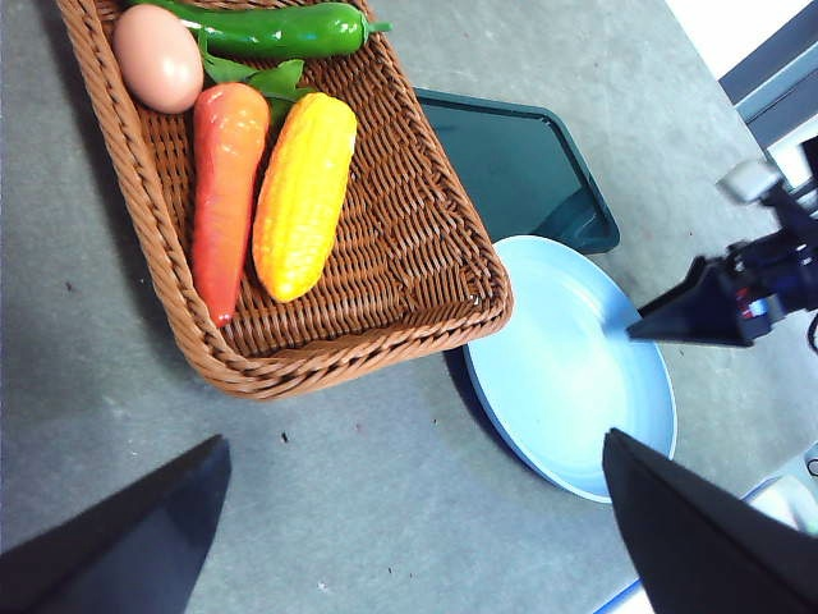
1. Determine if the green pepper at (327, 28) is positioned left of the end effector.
Yep
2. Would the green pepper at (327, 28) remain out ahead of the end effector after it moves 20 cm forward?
Yep
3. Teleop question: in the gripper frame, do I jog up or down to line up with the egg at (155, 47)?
Up
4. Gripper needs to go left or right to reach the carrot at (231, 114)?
Left
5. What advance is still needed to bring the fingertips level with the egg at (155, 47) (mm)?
230 mm
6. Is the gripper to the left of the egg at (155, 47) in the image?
Nope
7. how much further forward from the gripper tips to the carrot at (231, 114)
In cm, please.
22.2 cm
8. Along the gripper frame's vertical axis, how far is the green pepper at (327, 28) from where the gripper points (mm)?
Up: 108 mm
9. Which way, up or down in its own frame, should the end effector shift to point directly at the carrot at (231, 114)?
Up
